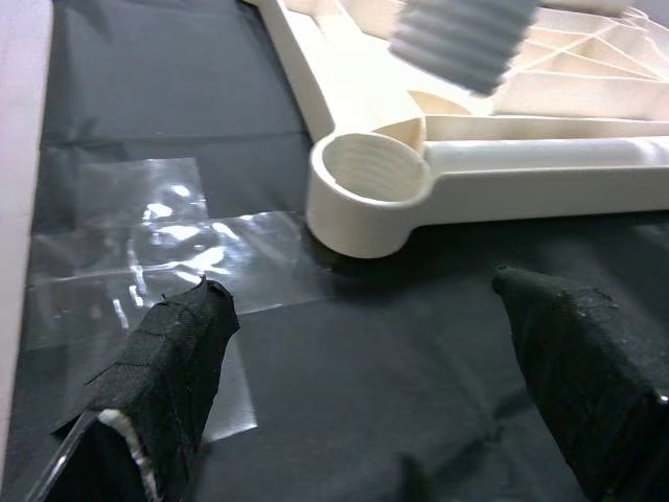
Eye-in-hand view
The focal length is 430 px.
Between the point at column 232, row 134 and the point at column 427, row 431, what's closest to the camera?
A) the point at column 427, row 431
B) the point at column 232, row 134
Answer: A) the point at column 427, row 431
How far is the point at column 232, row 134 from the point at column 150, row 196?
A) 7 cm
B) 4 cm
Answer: A) 7 cm
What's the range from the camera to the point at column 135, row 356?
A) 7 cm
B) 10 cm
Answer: A) 7 cm
